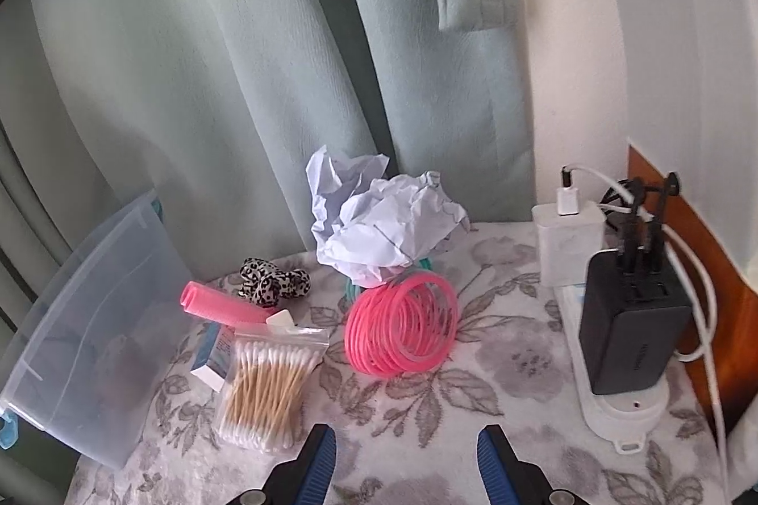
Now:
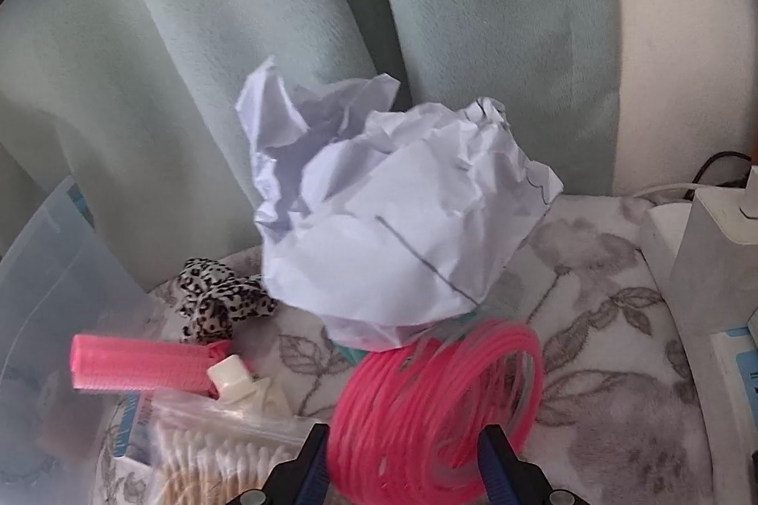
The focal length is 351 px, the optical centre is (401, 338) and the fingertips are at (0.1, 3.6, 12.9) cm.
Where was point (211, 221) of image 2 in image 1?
[260, 237]
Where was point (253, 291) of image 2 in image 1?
[297, 277]
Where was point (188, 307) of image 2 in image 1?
[245, 289]
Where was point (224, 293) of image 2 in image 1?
[279, 276]
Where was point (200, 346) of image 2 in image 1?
[260, 307]
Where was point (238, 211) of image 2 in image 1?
[281, 232]
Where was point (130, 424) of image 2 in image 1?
[211, 348]
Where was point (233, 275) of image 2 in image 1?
[279, 271]
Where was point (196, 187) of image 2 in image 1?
[256, 211]
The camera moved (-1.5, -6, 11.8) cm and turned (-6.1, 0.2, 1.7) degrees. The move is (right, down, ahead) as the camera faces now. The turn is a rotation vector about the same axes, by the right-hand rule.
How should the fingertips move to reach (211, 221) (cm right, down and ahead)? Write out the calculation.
Same point in image 1: (260, 237)
Lens distortion: too large to triangulate
Depth ≈ 23.4 cm
Right of the camera ≈ -14.9 cm
Down from the camera ≈ -9.2 cm
From the fingertips = (right, down, depth) - fingertips = (-14.9, -9.2, 23.4) - (0.1, 3.6, 12.9) = (-15.0, -12.8, 10.5) cm
Between the fingers? no
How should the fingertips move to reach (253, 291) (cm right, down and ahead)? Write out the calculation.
Same point in image 1: (297, 277)
Lens distortion: small
With the camera's turn undone = (297, 277) rotated by (6.1, -0.2, -1.7) degrees = (291, 241)
Disparity in y = 241 - 291 = -50 px
Pixels from centre = 241 - 338 = -97 px
Depth = (focal length · move down - pixels from centre · move ahead) / disparity = (351 · (-6) - (-97) · 11.8) / (-50) = (-2106 - (-1144.6)) / (-50) = -961.4 / (-50) = 19.2 cm
Right of the camera ≈ -8.7 cm
Down from the camera ≈ -2.8 cm
From the fingertips = (right, down, depth) - fingertips = (-8.7, -2.8, 19.2) - (0.1, 3.6, 12.9) = (-8.8, -6.4, 6.3) cm
Between the fingers? no
